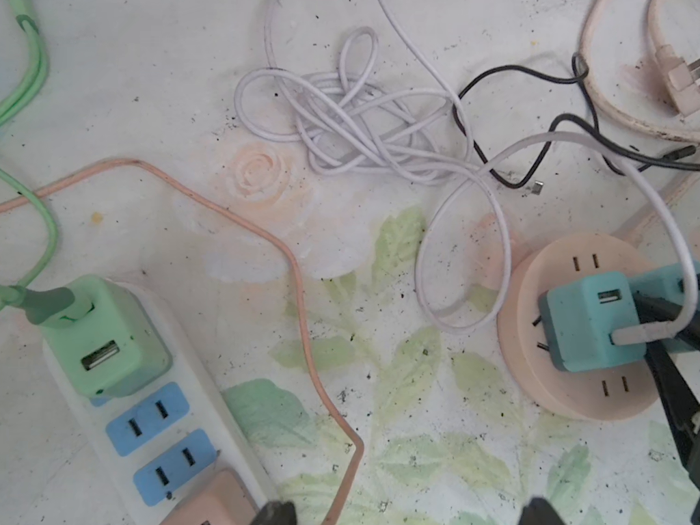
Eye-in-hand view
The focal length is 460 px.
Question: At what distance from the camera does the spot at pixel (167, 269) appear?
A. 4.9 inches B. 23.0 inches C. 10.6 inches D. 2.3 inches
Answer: C.

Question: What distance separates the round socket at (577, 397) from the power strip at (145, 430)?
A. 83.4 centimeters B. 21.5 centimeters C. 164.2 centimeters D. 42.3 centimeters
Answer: B.

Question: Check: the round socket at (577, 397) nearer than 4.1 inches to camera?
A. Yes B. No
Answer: B.

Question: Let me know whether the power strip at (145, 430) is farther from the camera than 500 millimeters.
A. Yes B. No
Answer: B.

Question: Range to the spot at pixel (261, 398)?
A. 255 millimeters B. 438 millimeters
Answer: A.

